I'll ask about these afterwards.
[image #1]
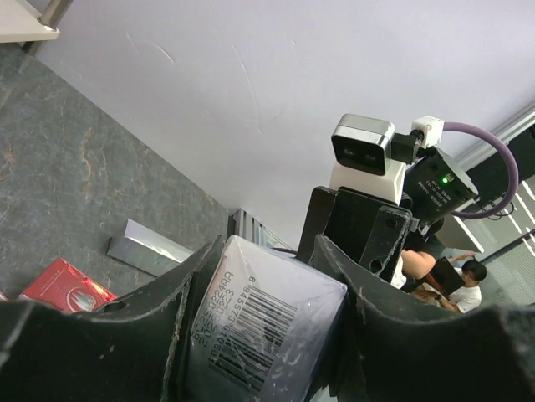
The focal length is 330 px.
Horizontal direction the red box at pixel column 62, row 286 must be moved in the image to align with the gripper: right.
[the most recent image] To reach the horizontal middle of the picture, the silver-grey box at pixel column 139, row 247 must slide right.
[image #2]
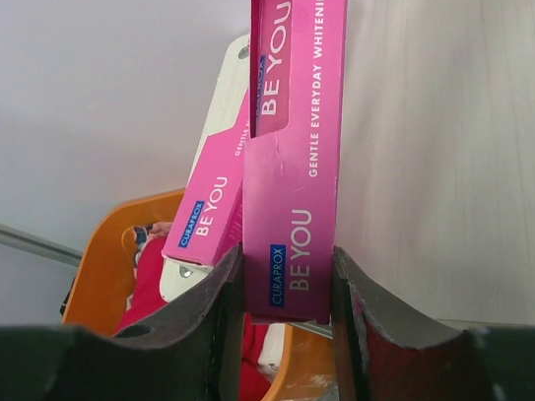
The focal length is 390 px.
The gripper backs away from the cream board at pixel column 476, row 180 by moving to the left.
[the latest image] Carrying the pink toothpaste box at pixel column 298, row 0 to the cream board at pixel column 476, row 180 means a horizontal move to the right in the frame.
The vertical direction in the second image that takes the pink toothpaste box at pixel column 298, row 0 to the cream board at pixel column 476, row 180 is down.
